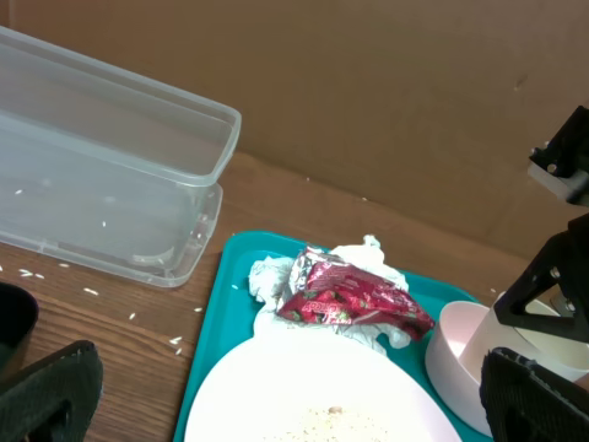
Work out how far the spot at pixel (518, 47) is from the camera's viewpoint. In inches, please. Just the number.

19.9

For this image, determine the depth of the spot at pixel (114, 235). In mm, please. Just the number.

328

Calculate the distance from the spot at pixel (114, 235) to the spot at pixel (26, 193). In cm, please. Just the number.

7.0

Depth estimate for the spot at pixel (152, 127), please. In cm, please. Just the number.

42.3

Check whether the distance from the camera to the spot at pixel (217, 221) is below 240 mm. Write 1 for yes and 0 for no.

0

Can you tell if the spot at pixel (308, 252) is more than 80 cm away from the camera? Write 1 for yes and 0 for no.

0

